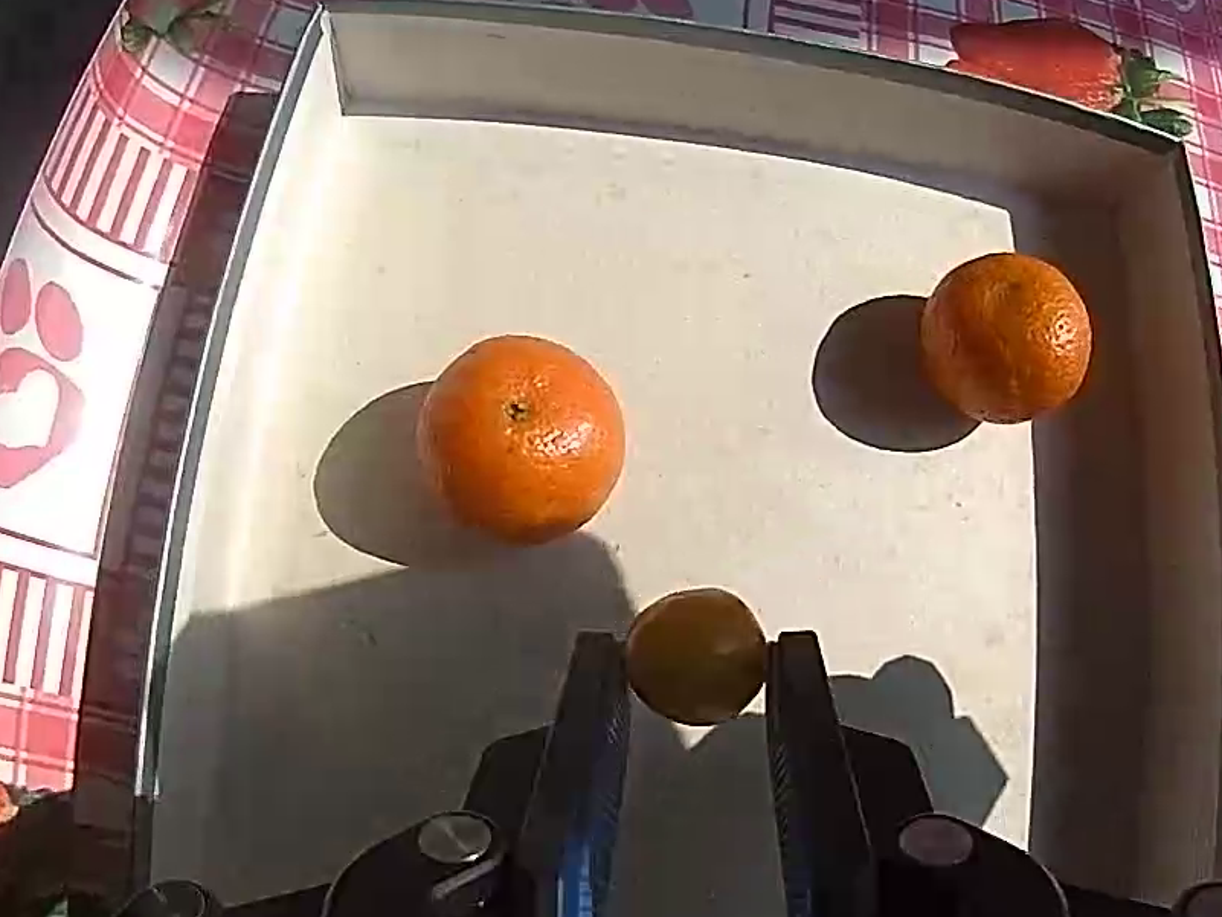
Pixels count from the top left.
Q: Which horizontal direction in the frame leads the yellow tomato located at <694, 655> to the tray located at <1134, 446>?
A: Right
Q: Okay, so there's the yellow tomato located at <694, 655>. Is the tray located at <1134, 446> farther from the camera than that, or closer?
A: Farther
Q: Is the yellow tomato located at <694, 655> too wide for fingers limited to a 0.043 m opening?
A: No
